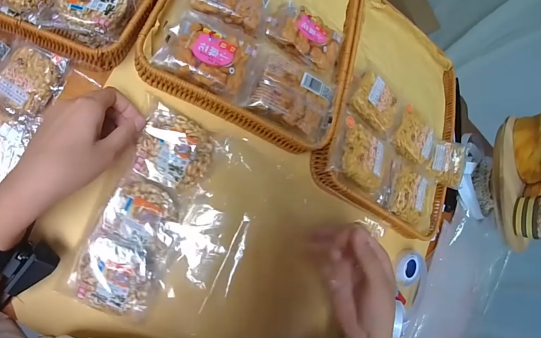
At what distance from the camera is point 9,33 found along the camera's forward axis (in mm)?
270

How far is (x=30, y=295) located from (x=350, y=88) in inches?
18.23

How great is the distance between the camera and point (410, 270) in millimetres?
473

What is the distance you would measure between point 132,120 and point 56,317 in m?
0.234

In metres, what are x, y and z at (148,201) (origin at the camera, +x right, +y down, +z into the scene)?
(-0.123, 0.033, 0.316)

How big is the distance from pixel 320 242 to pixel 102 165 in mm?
224

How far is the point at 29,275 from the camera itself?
23.3cm

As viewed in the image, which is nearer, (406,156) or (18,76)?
(18,76)

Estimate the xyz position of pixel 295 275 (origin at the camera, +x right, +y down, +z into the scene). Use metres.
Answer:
(0.034, 0.126, 0.381)

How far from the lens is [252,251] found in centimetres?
36.9

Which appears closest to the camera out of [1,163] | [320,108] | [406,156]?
[1,163]

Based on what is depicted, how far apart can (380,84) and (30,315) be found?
1.687 feet

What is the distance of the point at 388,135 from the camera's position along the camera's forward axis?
16.74 inches

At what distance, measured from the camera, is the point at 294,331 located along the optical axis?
1.240ft

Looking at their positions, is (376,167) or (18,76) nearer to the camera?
(18,76)

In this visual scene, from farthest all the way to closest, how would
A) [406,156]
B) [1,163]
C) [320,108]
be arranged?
[406,156]
[320,108]
[1,163]

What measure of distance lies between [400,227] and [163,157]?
0.338 m

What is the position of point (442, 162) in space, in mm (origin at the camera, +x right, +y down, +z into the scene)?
(282, -10, 475)

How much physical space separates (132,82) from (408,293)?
1.674ft

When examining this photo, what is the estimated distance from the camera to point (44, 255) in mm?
241

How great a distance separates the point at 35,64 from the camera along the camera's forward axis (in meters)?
0.272

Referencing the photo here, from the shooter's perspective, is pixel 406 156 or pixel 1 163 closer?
pixel 1 163

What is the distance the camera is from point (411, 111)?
1.474 ft
